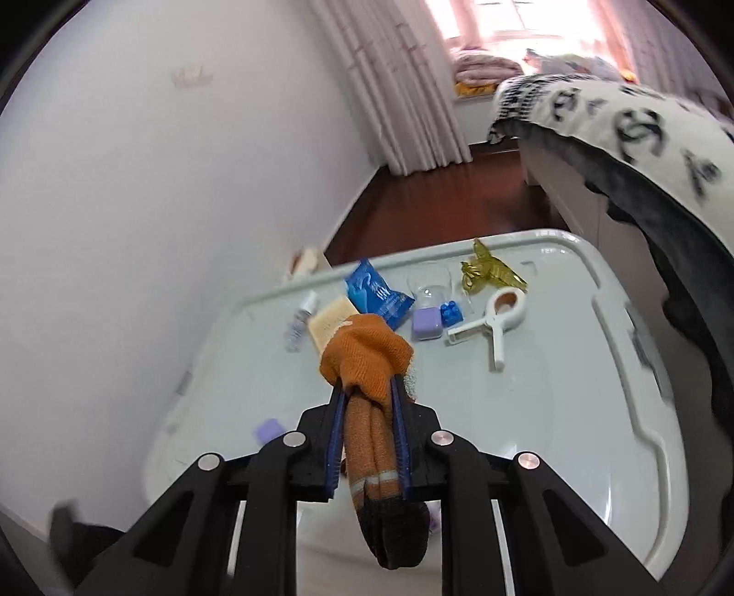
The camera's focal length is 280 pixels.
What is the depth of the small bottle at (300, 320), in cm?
39.6
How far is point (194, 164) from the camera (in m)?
0.591
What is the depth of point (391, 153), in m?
1.681
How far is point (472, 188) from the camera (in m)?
1.343
